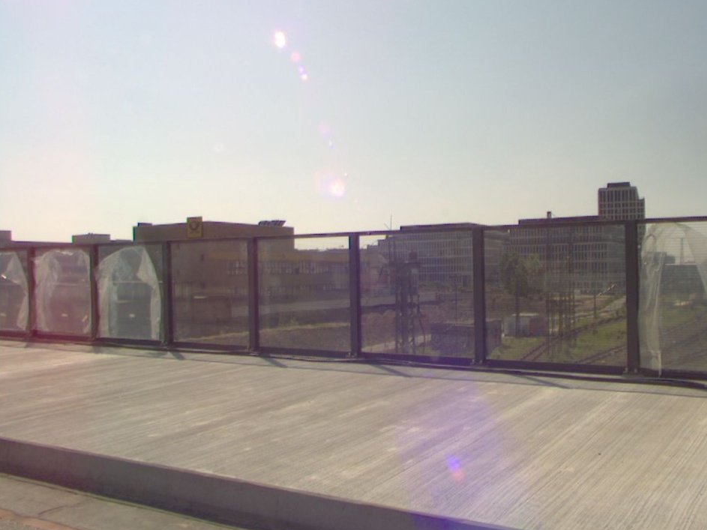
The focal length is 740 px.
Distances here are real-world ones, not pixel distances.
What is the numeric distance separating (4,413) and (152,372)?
2658 mm

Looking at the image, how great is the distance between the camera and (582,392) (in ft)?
25.5

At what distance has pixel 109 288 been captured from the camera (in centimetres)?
1407

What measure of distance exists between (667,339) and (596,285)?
1.01 m

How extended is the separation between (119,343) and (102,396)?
5.12 m

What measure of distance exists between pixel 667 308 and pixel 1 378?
8449 millimetres

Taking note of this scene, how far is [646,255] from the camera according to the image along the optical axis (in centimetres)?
861

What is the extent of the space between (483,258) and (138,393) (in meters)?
4.63

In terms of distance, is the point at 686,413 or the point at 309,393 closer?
the point at 686,413

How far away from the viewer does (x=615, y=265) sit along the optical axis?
883 centimetres

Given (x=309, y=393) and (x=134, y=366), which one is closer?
(x=309, y=393)

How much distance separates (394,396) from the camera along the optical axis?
26.0ft

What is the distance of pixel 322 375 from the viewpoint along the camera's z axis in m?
9.38

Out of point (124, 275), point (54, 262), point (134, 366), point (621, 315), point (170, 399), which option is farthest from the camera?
point (54, 262)

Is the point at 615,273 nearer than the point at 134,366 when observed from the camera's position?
Yes

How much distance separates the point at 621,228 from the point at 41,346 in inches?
400

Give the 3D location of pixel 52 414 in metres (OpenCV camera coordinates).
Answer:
(-2.99, 1.44, 7.46)

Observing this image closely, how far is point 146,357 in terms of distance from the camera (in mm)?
11624

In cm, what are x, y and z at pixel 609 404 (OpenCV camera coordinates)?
(253, 132, 715)

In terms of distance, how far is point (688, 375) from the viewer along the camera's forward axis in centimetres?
836

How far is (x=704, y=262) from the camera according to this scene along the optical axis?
829 cm

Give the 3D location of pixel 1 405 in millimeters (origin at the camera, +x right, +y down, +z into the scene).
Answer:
(-3763, 1448, 8027)

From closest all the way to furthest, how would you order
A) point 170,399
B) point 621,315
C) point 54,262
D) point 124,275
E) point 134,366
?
1. point 170,399
2. point 621,315
3. point 134,366
4. point 124,275
5. point 54,262
